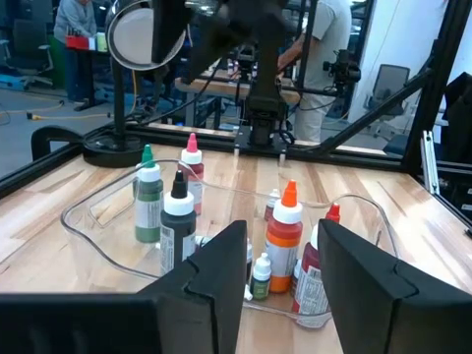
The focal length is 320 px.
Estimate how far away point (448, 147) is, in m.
2.19
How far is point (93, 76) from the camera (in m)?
4.18
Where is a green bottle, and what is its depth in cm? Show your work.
Location: (149, 186)
Edge pixels: (148, 145), (148, 242)
Size in the image = 242 - 145 = 97 px
Actual size ≈ 11.9 cm
Depth = focal length × actual size / size in the image = 320 × 11.9 / 97 = 39.3 cm
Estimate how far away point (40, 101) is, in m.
4.11
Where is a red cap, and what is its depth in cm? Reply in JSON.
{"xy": [191, 147], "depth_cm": 43.7}
